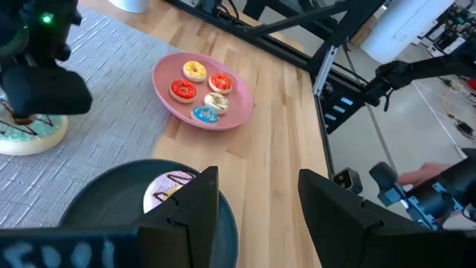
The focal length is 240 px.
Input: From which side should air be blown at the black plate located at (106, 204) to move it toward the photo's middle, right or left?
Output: left
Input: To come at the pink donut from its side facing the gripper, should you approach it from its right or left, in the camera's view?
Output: right
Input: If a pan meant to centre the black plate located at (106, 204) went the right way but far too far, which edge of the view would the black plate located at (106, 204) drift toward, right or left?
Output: right
